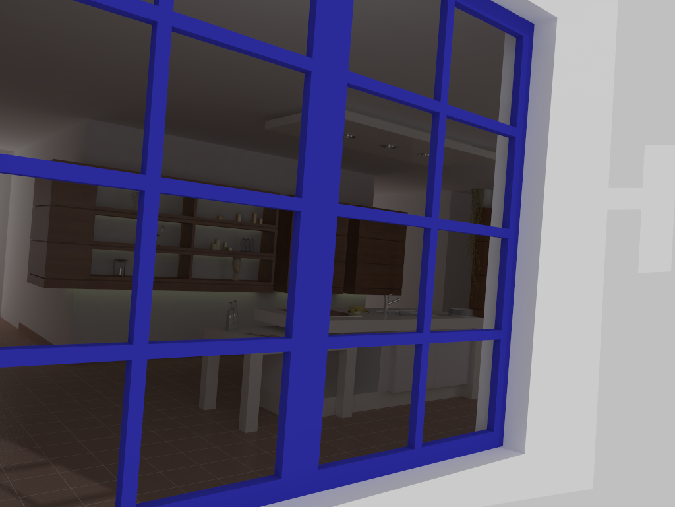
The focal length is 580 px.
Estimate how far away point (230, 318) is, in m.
4.60
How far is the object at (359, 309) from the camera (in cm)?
528.1
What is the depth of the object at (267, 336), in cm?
447.5
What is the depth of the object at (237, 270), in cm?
685.4
